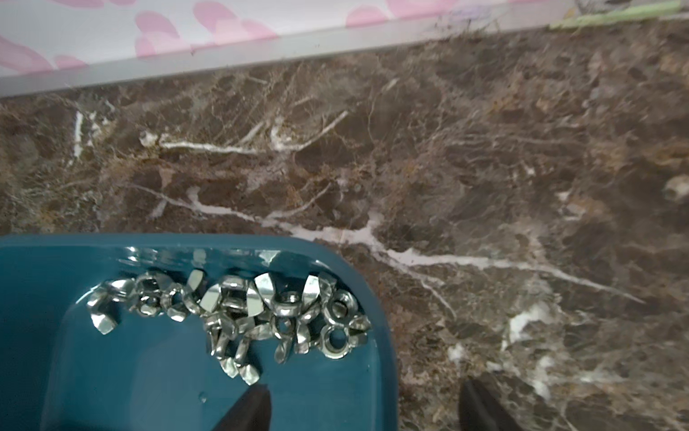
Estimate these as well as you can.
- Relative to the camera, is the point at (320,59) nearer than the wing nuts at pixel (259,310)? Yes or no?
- No
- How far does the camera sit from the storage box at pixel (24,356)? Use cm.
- It's 19.3 centimeters away.
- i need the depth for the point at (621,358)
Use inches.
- The depth is 5.6 inches.
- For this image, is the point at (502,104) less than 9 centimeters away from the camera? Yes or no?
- No
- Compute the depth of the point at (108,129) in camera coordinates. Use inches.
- 10.2 inches or so.
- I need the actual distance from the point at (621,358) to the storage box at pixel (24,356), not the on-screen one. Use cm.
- Estimated: 34.3 centimeters.
